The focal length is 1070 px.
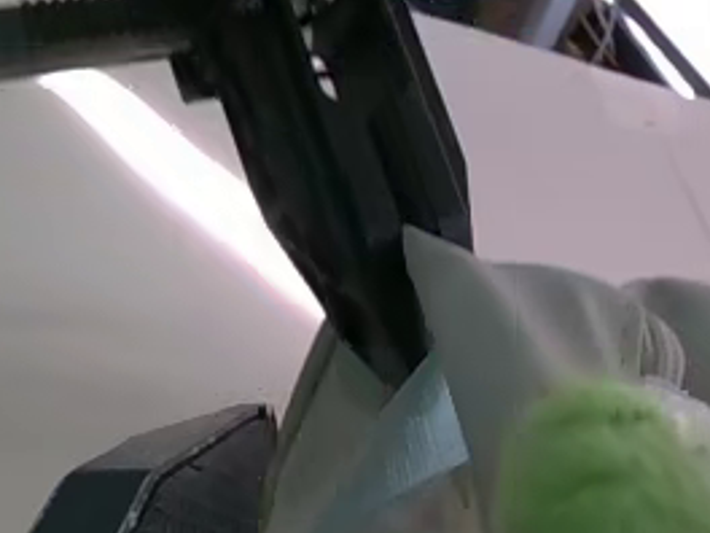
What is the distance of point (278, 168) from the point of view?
0.189 meters

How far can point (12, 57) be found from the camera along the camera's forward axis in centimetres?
18.4

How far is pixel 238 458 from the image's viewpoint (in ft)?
0.297

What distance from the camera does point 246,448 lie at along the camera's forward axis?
0.092 meters

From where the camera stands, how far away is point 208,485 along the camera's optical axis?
3.31 inches

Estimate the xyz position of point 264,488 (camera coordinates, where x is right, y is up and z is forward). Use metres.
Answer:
(-0.008, -0.020, 0.094)

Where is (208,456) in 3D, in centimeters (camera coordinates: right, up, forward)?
(-1.1, -1.5, 8.5)

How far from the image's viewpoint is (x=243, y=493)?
9.1cm

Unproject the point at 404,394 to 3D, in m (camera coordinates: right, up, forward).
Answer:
(0.008, -0.020, 0.166)

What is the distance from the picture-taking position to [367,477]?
0.165m

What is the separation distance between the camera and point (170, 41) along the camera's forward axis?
0.641 ft

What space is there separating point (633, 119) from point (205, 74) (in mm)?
473

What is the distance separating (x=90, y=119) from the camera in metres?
0.439
